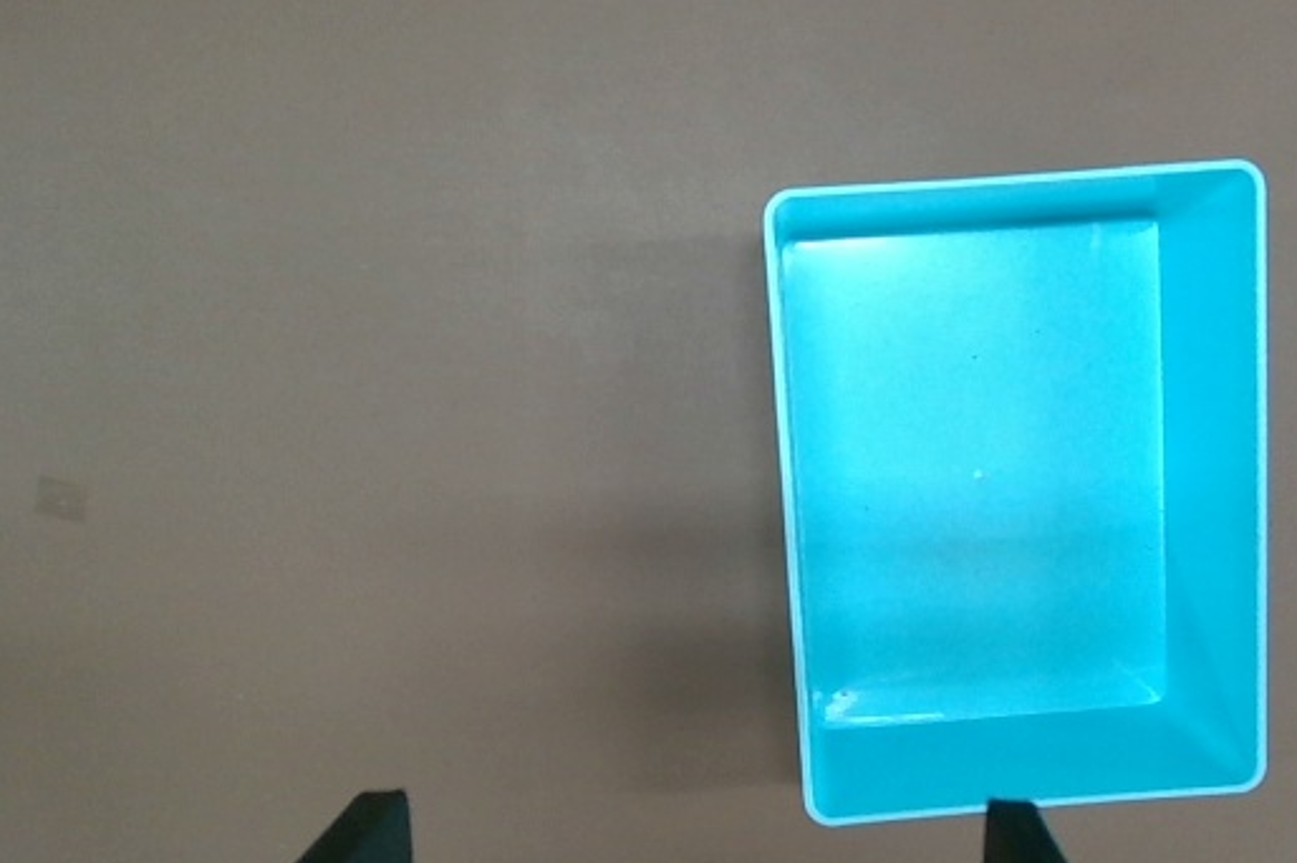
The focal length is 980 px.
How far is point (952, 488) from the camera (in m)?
0.582
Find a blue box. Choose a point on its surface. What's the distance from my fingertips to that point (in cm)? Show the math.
Where the fingertips would meet: pixel (706, 823), depth: about 16.4 cm
Blue box: pixel (1020, 362), depth: about 57.3 cm
Ahead = object depth - fingertip depth = 57.3 - 16.4 = 40.9 cm
Right of the fingertips: about 15.7 cm
Down from the fingertips: about -12.2 cm
Straight-line distance = sqrt(ahead^2 + right^2 + down^2) = sqrt(40.9^2 + 15.7^2 + (-12.2)^2) = 45.5 cm
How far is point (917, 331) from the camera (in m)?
0.570
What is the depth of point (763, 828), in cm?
60.8
